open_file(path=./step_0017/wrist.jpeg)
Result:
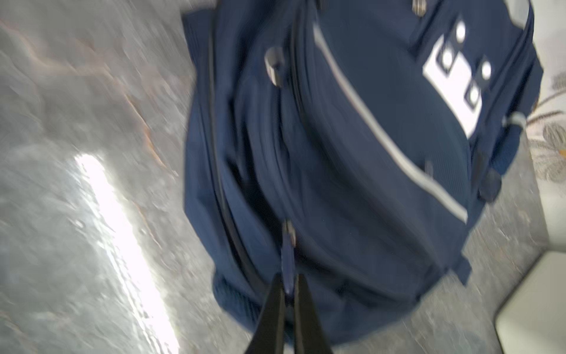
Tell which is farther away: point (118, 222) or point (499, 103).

point (499, 103)

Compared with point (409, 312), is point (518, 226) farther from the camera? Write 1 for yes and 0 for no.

1

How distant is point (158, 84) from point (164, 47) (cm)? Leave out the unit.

3.0

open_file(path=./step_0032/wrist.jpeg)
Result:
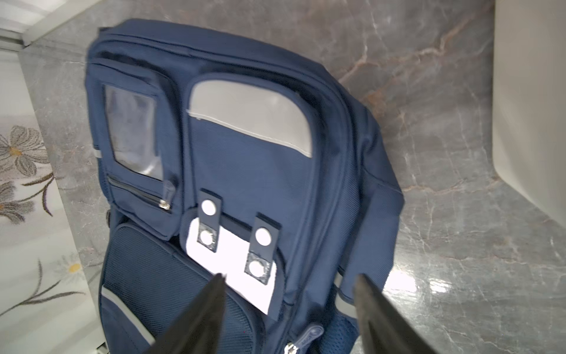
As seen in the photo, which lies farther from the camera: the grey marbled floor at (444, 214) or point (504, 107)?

grey marbled floor at (444, 214)

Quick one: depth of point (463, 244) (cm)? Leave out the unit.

14.6

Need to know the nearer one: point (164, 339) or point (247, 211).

point (164, 339)

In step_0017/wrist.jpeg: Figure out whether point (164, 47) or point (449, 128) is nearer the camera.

point (164, 47)

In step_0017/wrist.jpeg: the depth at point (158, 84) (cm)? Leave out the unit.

16.2

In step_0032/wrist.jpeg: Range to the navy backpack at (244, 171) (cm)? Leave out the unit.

15.5

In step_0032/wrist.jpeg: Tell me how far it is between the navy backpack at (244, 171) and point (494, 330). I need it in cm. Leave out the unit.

22.0

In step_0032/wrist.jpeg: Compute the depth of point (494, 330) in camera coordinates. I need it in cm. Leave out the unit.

15.0

